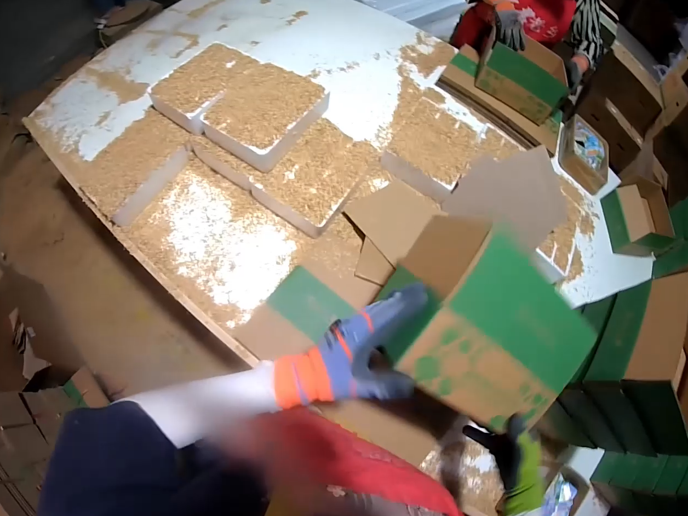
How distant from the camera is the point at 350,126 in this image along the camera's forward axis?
2.694ft

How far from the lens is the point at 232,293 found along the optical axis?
2.127 ft

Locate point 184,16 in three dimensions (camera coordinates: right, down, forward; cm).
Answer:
(-56.6, -93.5, 93.1)

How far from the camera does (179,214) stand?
0.680m

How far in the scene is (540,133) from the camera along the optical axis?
2.799 ft

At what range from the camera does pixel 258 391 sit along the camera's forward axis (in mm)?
326

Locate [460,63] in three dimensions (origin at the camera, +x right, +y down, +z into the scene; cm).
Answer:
(39.8, -60.2, 89.8)

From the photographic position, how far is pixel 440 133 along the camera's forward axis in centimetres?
76.4

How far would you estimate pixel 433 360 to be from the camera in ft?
1.088

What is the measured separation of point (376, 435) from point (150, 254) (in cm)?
58.5

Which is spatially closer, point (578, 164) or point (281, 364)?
point (281, 364)

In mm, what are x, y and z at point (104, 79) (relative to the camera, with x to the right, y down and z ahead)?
(-766, -598, 779)

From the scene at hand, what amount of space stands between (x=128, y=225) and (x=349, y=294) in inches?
19.95

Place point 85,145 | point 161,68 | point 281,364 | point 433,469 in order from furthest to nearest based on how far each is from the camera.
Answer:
point 161,68
point 85,145
point 433,469
point 281,364

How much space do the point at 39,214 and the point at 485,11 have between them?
7.474ft

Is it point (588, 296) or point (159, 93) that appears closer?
point (159, 93)

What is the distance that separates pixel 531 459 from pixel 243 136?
0.729 meters

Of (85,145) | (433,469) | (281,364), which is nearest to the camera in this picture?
(281,364)

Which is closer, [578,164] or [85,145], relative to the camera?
[85,145]

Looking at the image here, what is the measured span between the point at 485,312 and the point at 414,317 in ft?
0.252

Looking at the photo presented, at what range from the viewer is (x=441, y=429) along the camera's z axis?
0.597m

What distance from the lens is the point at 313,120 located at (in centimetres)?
68.0

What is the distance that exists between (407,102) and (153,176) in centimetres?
70.0
